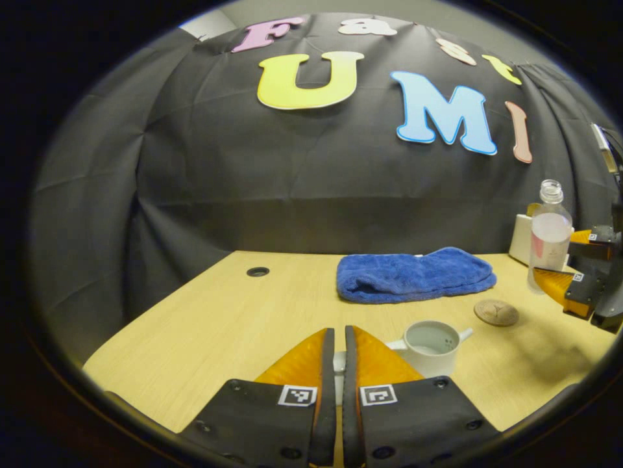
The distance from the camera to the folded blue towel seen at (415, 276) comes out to 37.4 cm.
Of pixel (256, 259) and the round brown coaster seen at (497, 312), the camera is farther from pixel (256, 259).
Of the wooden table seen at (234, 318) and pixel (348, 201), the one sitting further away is pixel (348, 201).
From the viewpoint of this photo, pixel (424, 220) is 56.8 cm away.
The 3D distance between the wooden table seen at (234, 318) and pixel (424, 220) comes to 58.1 cm.
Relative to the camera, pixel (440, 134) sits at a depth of 48.5 cm.
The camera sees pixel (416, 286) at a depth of 35.1 cm.
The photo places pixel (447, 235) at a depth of 57.0 cm.
